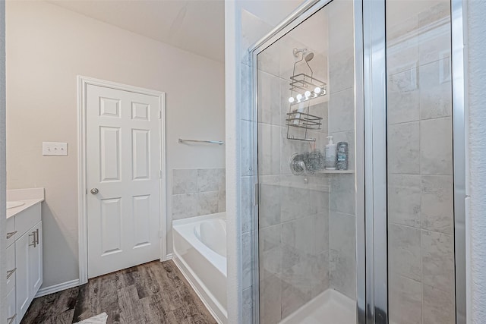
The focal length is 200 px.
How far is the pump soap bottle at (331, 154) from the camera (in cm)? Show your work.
Edges: (330, 135), (330, 169)
Actual span ≈ 20.5 cm
Apparent span = 169 − 135 = 34 px
Depth = focal length × actual span / apparent span = 200 × 20.5 / 34 = 120.6 cm
